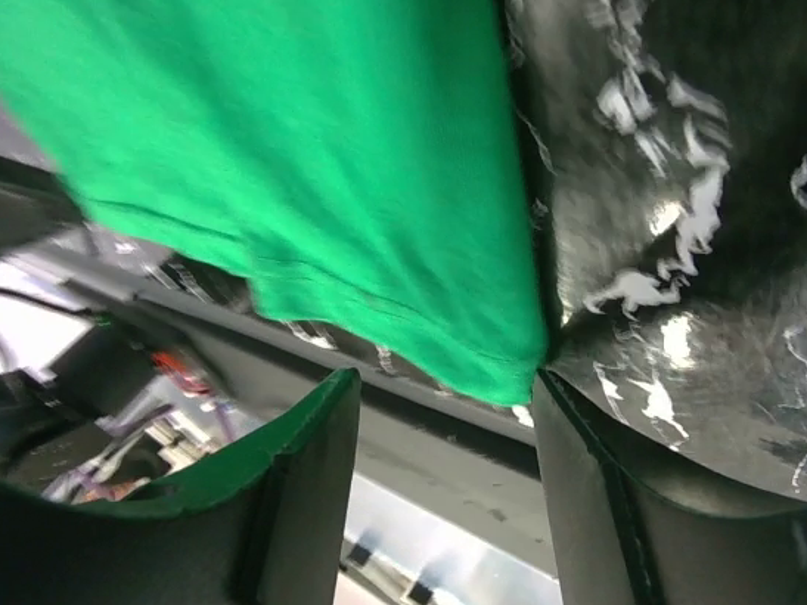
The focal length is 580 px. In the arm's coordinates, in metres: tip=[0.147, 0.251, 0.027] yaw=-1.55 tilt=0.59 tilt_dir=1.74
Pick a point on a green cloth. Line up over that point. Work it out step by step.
Green cloth: pixel (283, 115)
Spot straight below the gripper: (463, 356)
Gap right in the picture: about -0.047 m
Gap up in the picture: about 0.055 m
Picture right, in the arm's axes = (cos(yaw), sin(yaw)) = (cos(-1.55), sin(-1.55)) = (0.021, -1.000)
Picture up, in the arm's axes = (-sin(yaw), cos(yaw)) = (1.000, 0.021)
Move = gap right * picture right + gap up * picture up = -0.047 * (0.021, -1.000) + 0.055 * (1.000, 0.021) = (0.054, 0.048) m
Target = tip + move = (0.147, 0.251) + (0.054, 0.048) = (0.201, 0.299) m
Distance to move = sqrt(0.054^2 + 0.048^2) = 0.072 m
Lined up already (within 0.02 m)? 0.072 >= 0.02, so no
